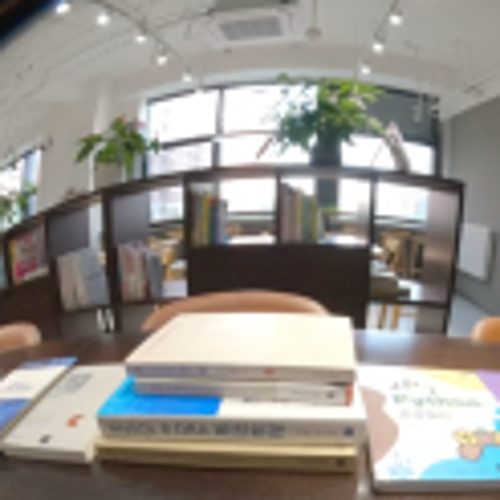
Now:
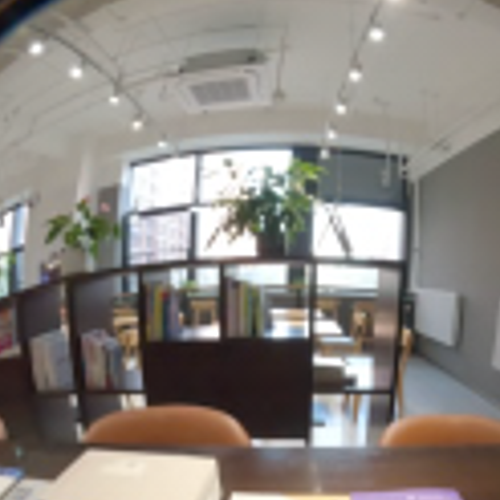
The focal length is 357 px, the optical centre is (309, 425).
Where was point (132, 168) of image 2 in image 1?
[149, 105]
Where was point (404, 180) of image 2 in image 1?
[434, 119]
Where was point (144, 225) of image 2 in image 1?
[164, 156]
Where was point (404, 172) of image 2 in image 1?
[435, 111]
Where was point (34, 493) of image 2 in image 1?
[96, 377]
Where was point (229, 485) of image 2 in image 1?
hidden
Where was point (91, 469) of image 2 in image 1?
[191, 329]
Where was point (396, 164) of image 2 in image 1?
[427, 103]
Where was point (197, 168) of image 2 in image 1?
[220, 102]
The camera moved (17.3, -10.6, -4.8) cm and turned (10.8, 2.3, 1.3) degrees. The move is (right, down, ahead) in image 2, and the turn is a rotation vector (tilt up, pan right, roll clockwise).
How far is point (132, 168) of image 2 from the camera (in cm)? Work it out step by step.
Same point in image 1: (149, 105)
Lens distortion: too large to triangulate
Depth by eye ≈ 462.2 cm
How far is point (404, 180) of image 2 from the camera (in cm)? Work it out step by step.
Same point in image 1: (434, 119)
Lens distortion: too large to triangulate
Depth by eye ≈ 498.8 cm
